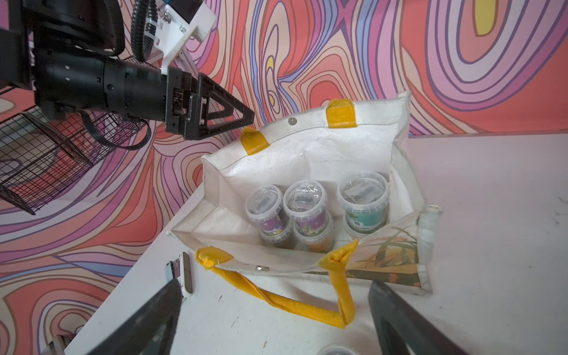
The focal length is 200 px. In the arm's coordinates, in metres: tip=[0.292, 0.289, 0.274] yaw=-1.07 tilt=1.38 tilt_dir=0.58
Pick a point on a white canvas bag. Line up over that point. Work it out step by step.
White canvas bag: pixel (307, 154)
Where the gripper would land: below the image
Offset right in the image ≈ 0.019 m
Offset up in the image ≈ 0.258 m
Image right, in the arm's axes = (cos(yaw), sin(yaw)) = (cos(-1.07), sin(-1.07)) = (0.480, -0.877)
Image up, in the arm's axes = (-sin(yaw), cos(yaw)) = (0.877, 0.480)
Move = offset right × image right + offset up × image up = 0.019 × (0.480, -0.877) + 0.258 × (0.877, 0.480) = (0.235, 0.107) m
Goal = tip + move = (0.292, 0.289) + (0.235, 0.107) = (0.527, 0.396) m
Distance to move = √(0.235² + 0.107²) = 0.258 m
Already lined up (within 0.02 m)? 0.258 ≥ 0.02, so no
